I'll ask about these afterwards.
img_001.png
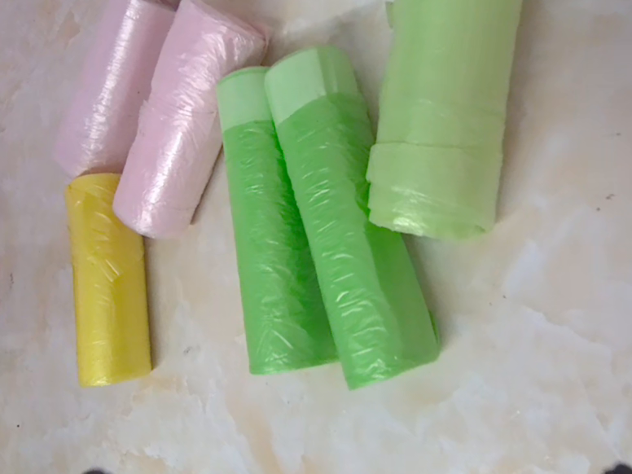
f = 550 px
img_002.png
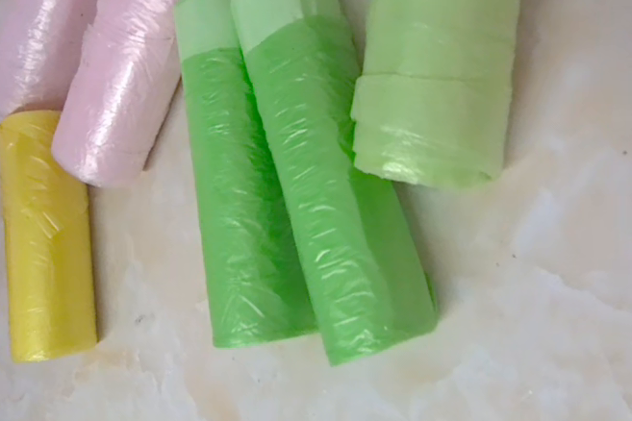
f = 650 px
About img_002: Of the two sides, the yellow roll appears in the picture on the left.
